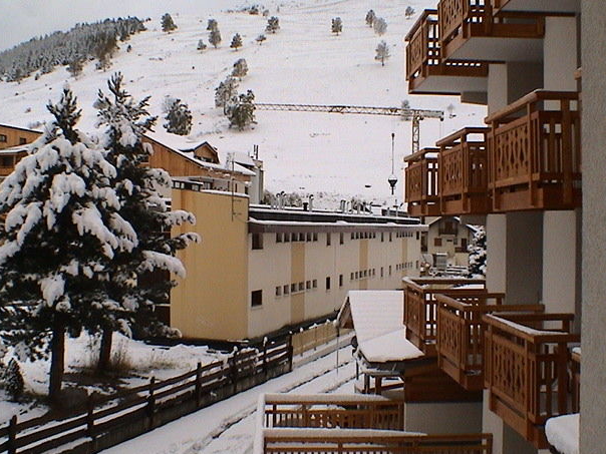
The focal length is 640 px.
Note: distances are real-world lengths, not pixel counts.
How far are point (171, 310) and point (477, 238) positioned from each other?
24215 millimetres

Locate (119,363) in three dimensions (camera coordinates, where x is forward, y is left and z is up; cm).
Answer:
(1648, 468, -349)

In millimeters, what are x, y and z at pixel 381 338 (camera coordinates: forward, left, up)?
(11128, -1365, -1930)

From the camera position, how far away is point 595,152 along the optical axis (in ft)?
5.87

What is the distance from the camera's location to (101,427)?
1220 cm

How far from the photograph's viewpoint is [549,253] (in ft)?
22.8

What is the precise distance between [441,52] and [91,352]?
1254cm

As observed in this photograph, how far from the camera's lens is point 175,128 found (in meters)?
63.7

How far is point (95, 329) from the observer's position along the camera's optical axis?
13.8 meters

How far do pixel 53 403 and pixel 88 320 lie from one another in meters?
1.79

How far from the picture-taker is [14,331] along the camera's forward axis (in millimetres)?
13551

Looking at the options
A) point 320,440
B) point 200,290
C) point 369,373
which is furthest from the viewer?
point 200,290

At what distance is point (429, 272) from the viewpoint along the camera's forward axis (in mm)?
38753

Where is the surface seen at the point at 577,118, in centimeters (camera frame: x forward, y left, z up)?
(537, -231, 91)

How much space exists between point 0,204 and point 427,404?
9316 mm

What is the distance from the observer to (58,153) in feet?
43.6

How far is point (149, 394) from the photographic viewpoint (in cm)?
1364

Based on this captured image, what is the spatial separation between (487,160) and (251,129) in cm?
6776

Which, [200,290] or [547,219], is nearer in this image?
[547,219]

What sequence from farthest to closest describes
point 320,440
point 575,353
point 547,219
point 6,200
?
point 6,200 → point 320,440 → point 547,219 → point 575,353

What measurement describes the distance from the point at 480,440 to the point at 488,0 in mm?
5763

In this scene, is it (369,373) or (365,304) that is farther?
(365,304)

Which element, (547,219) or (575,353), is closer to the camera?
(575,353)
